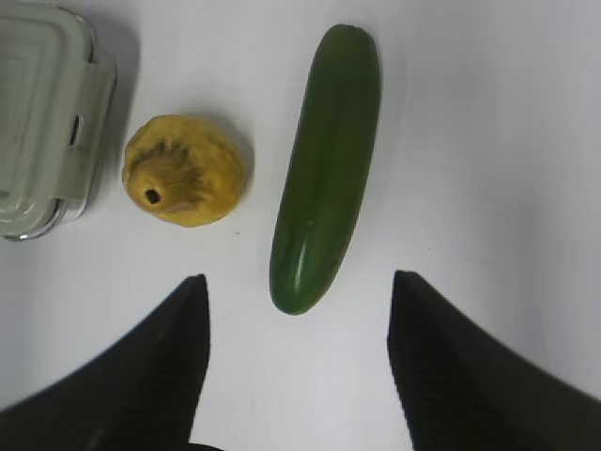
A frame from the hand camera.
If this photo were mirrored horizontally, which would appear on the left, the pear or the cucumber?
Options: the cucumber | the pear
the cucumber
If the pear stays put and the cucumber is nudged sideways toward it, is the cucumber nudged right or left?
Options: left | right
left
Would a small pan to the right move the lunch box at (43, 117) closer to the edge of the picture?
Options: yes | no
yes
